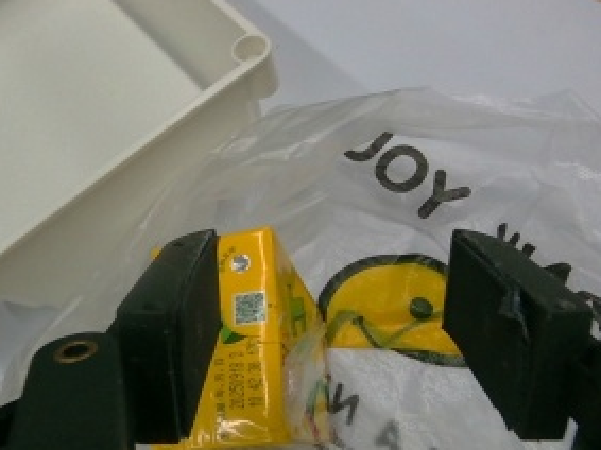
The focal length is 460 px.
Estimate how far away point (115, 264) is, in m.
0.200
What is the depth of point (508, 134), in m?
0.210
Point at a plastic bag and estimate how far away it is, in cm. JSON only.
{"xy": [372, 170], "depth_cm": 25.3}
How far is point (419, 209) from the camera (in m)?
0.244
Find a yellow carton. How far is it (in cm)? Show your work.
Position in the image: (262, 404)
Opposite edges: (232, 233), (241, 447)
Size in pixels = √((241 − 232)² + (447 − 233)²) = 214 px
True size ≈ 6.2 cm
Depth = focal length × true size ÷ size in pixels = 460 × 6.2 ÷ 214 = 13.3 cm
